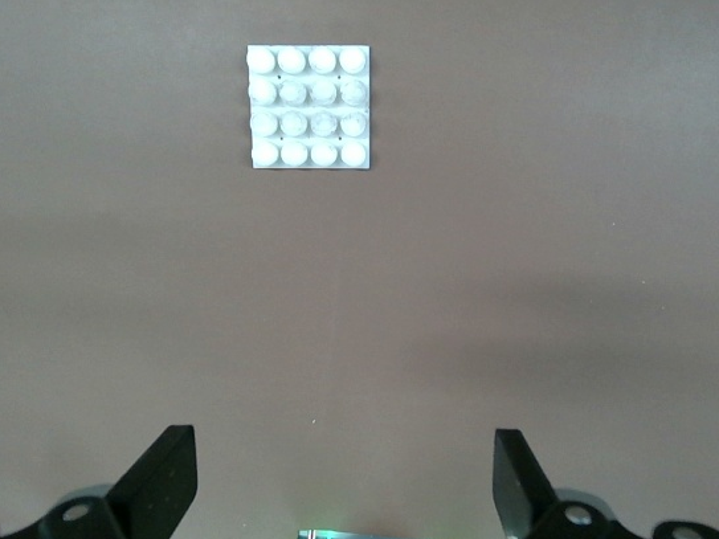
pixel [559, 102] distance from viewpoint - 53.4 centimetres
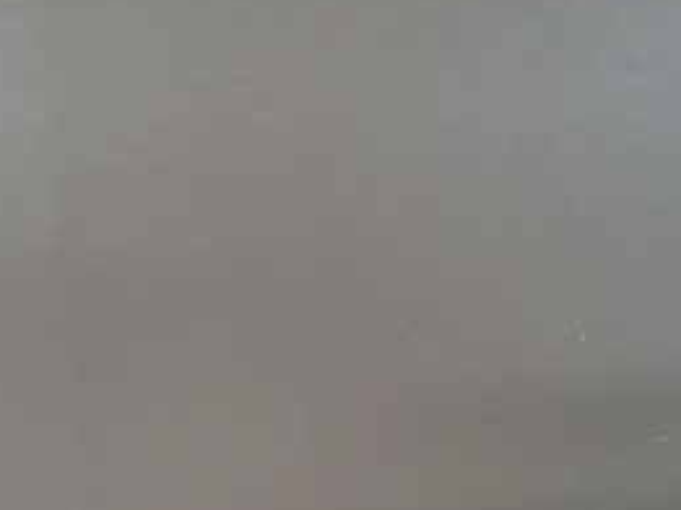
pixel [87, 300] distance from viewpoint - 57.3 centimetres
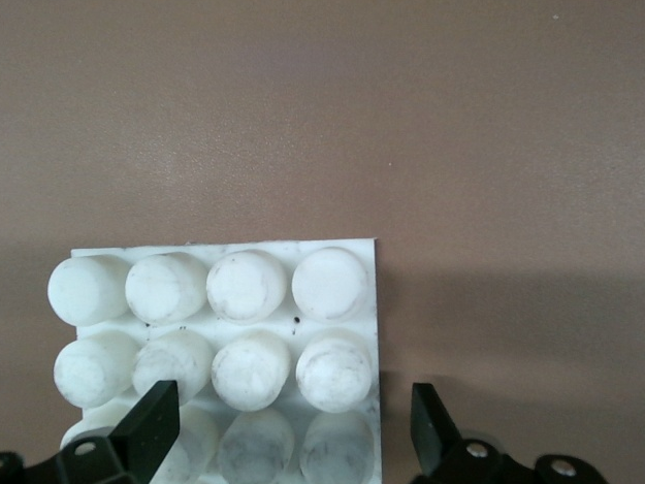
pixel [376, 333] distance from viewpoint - 15.6 centimetres
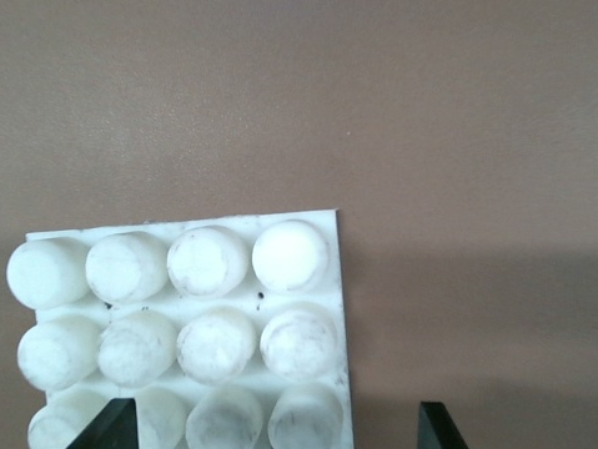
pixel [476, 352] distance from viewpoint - 18.3 centimetres
